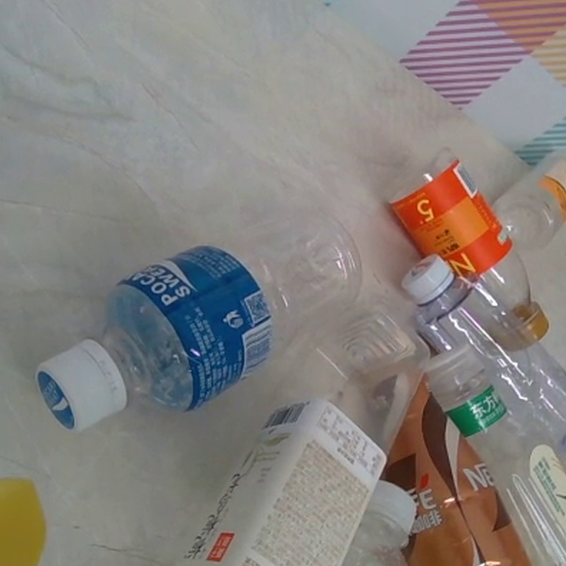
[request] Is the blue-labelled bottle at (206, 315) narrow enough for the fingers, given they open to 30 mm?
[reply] No
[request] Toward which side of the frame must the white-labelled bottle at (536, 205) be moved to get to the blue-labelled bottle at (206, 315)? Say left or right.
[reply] Left
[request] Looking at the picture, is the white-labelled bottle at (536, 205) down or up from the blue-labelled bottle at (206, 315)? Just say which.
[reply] Up
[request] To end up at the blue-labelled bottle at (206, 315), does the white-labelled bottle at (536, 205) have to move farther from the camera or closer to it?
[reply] Closer
